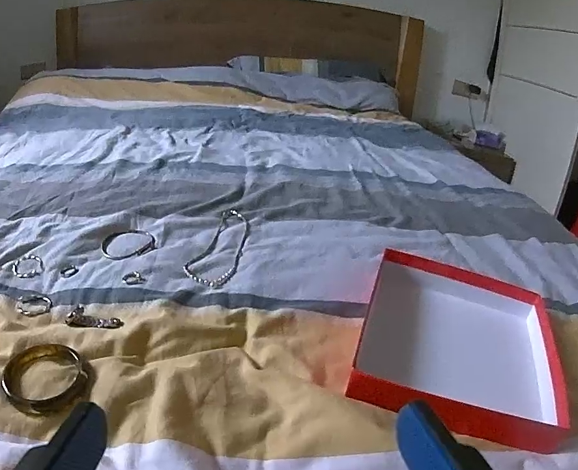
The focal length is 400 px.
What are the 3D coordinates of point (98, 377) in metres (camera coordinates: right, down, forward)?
(-0.152, 0.111, 0.277)

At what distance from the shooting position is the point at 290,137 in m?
1.04

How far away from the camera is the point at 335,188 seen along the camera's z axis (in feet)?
2.36

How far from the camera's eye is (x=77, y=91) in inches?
54.37

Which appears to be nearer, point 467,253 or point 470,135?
point 467,253

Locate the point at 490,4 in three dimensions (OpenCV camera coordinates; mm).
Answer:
(1137, -1324, 1763)

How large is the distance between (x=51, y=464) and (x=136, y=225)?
49.2 cm

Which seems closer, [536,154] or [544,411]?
[544,411]

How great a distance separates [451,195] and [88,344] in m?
0.71

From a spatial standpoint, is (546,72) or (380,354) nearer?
(380,354)

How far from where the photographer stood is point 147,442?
0.23 meters

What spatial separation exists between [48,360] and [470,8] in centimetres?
236.4

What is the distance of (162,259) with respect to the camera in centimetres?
45.5

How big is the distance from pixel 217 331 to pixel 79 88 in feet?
4.82

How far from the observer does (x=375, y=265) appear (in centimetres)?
49.5

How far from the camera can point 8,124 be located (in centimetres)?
109.7

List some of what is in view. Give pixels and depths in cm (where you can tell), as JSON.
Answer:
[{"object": "white wardrobe", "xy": [551, 17]}, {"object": "wooden headboard", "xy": [238, 30], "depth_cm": 175.0}, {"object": "red box", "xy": [459, 349], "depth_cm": 37.5}, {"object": "bedspread", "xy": [231, 375], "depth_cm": 30.7}]

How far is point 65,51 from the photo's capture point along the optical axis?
66.68 inches
